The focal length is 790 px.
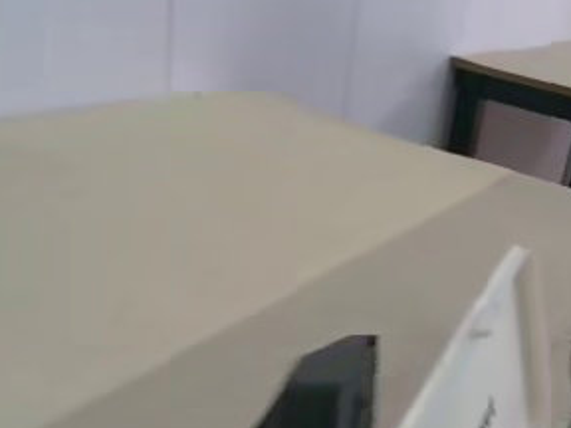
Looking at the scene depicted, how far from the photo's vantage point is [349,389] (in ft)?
0.253

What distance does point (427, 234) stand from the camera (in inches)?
21.72

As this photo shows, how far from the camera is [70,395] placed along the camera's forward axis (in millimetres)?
330

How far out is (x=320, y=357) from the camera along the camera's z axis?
9.0 centimetres

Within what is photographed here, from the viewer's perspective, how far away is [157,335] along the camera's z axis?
14.97 inches

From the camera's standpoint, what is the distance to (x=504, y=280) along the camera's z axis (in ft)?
0.800

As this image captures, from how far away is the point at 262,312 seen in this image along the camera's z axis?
1.359 ft

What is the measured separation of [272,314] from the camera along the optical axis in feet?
1.354
